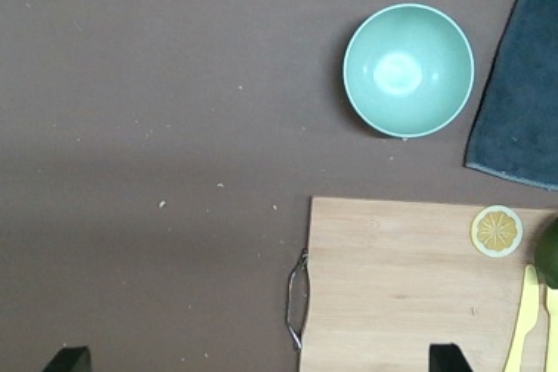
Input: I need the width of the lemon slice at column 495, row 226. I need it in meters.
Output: 0.057 m
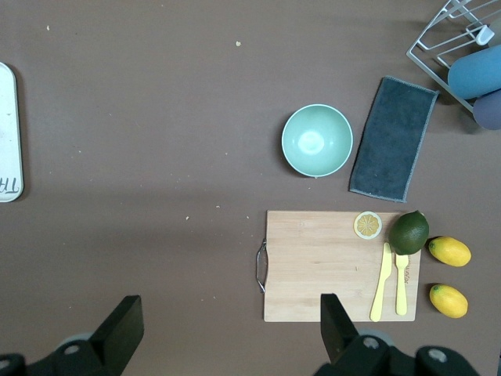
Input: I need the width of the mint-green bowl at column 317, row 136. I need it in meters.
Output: 0.132 m
